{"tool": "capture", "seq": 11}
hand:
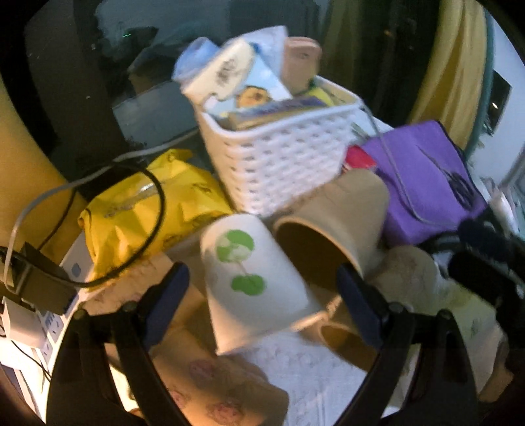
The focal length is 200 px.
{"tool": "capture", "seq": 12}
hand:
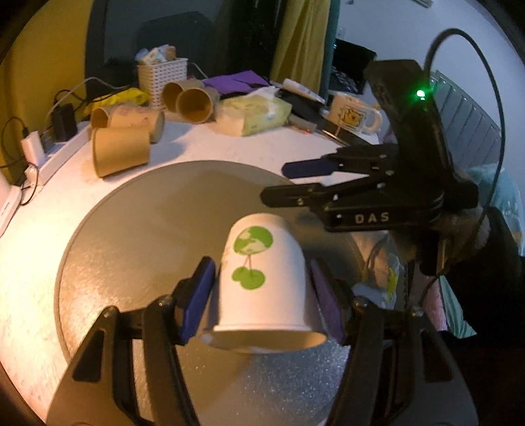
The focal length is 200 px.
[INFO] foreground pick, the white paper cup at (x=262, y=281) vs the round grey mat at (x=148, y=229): the white paper cup
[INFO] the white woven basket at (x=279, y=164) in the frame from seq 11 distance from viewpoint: 11.6 cm
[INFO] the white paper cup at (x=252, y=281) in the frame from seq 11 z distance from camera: 10.0 cm
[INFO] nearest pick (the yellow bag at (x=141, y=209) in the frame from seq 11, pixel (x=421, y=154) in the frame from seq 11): the yellow bag at (x=141, y=209) in the frame from seq 11
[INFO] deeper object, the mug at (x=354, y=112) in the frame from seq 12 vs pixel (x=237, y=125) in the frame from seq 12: the mug at (x=354, y=112) in the frame from seq 12
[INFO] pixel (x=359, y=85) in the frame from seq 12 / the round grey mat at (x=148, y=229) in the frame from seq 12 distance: 186.5 cm
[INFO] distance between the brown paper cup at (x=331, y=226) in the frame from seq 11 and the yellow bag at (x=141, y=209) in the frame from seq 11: 12.7 cm
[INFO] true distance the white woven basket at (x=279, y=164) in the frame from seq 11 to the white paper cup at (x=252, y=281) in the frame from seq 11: 6.8 cm
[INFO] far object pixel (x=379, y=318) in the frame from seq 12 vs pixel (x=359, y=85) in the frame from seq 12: pixel (x=359, y=85) in the frame from seq 12
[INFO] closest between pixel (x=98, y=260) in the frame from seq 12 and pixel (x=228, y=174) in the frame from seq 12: pixel (x=98, y=260) in the frame from seq 12
